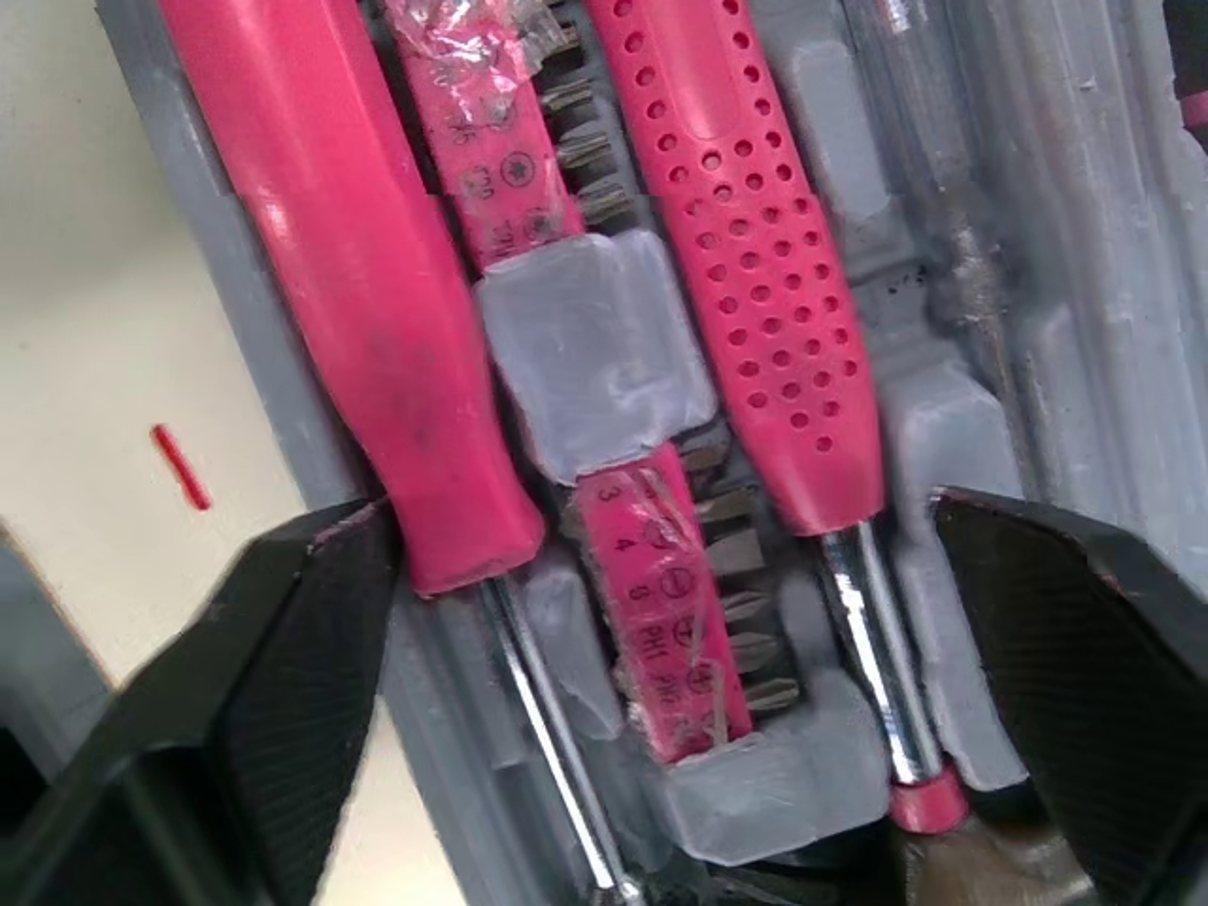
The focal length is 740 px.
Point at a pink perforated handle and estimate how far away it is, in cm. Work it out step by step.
Position in the image: (287, 80)
Edges: (289, 304), (449, 238)
Size in the image = √((449 - 289)² + (304 - 238)²) = 173 px
Real size ≈ 2.2 cm
Depth = focal length · real size / size in the image = 740 · 2.2 / 173 = 9.4 cm
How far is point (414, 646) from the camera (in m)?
0.110
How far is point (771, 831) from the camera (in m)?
0.113
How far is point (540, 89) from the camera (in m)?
0.103
